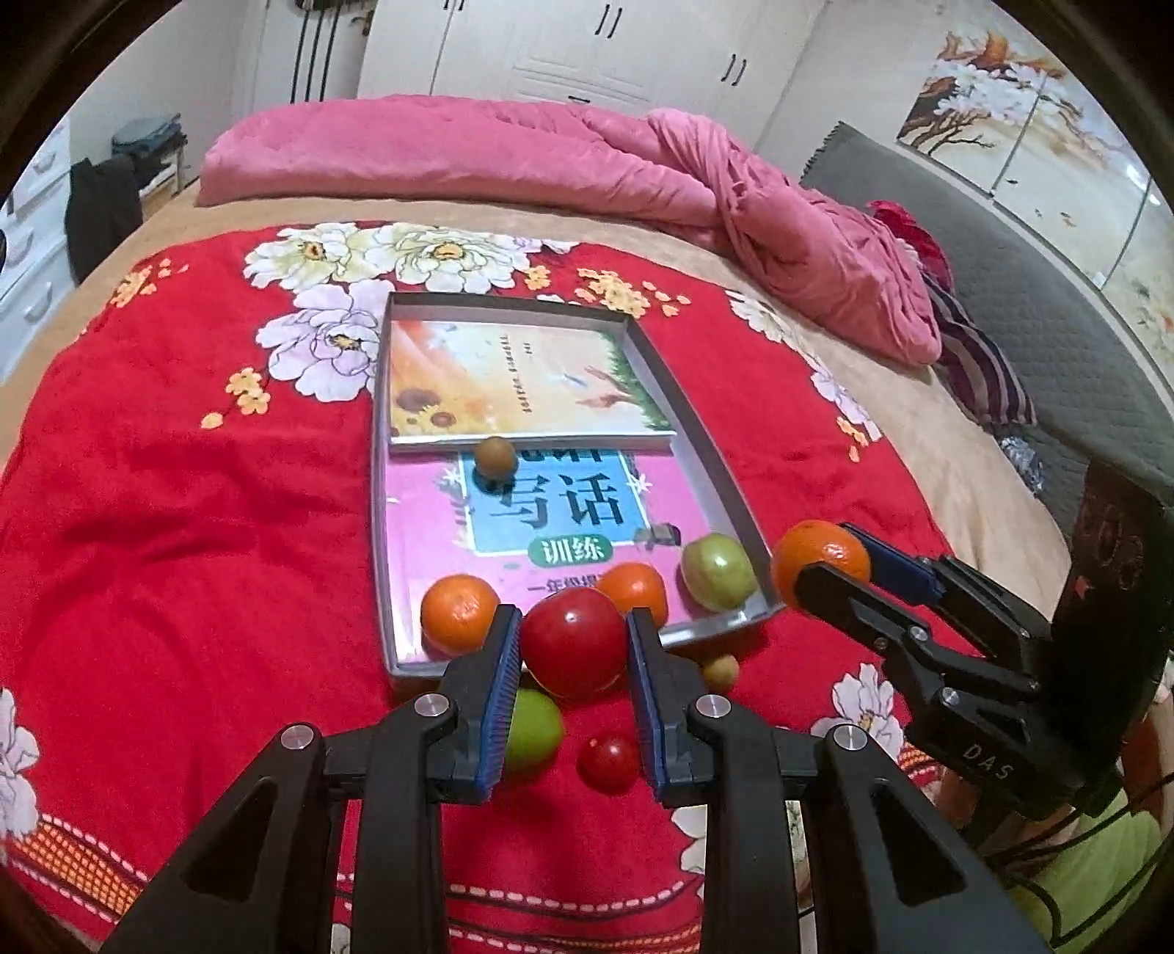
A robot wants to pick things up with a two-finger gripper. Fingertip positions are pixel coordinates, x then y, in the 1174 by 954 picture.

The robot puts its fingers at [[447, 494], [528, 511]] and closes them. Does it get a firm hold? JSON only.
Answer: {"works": false, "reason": "misses"}

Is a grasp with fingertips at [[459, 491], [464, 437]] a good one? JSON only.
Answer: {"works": false, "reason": "slips"}

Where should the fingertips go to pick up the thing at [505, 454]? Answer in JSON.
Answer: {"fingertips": [[456, 464], [532, 466]]}

